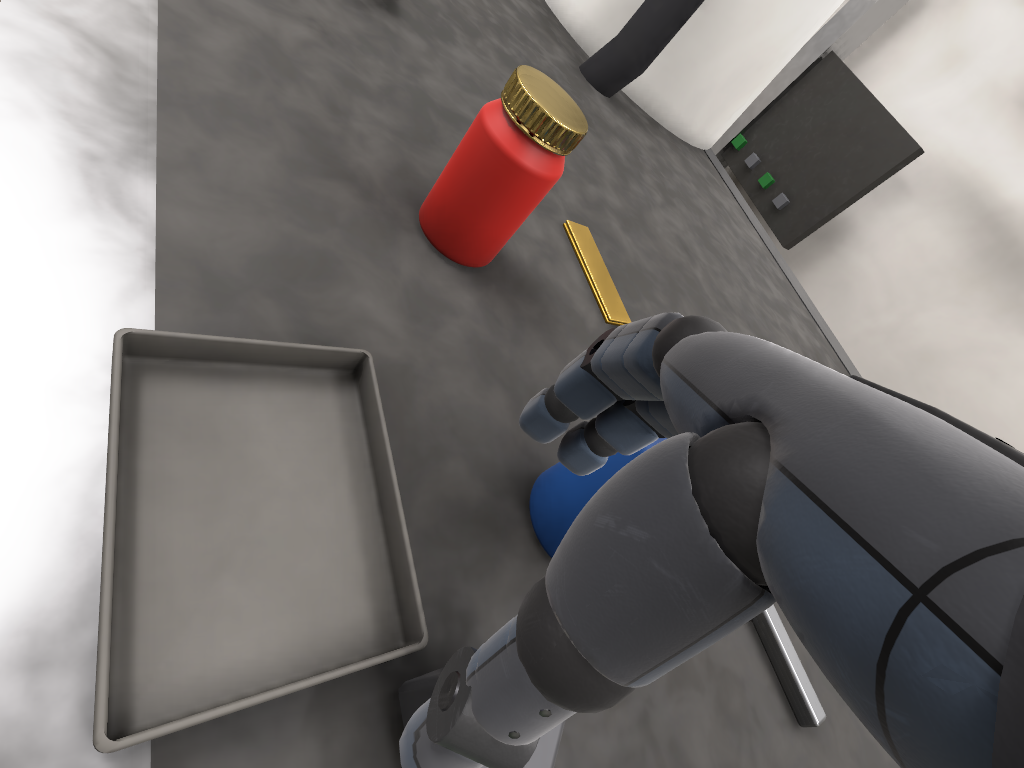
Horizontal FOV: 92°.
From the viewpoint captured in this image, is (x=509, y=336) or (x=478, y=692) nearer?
(x=478, y=692)

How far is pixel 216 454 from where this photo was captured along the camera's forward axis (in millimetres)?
217

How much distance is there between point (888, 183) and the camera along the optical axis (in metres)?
2.103

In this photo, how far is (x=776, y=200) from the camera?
2.196 metres

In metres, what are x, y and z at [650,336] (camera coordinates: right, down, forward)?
(0.034, -0.012, 0.122)

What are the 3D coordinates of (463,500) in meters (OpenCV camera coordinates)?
(-0.028, 0.066, 0.283)

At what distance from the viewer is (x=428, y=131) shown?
0.467 m

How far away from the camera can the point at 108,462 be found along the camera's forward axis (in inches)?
7.01

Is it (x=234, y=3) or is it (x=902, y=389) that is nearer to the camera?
(x=234, y=3)

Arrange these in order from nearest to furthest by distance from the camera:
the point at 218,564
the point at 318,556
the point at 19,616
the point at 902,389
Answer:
1. the point at 19,616
2. the point at 218,564
3. the point at 318,556
4. the point at 902,389

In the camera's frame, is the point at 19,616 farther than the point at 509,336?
No

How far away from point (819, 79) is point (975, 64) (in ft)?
1.703

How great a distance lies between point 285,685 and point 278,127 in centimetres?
34.7

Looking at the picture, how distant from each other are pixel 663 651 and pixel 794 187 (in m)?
2.579

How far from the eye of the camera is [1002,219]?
1829 mm

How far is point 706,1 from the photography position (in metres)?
0.869

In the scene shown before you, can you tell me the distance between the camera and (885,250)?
6.892ft

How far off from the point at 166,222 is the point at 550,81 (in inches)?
9.87

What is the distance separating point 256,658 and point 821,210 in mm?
2491

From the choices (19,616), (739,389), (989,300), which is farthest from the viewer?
(989,300)

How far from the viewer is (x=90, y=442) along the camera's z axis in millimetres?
196

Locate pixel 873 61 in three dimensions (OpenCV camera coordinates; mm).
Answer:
(1576, -1406, 2164)

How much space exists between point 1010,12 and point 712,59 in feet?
6.174
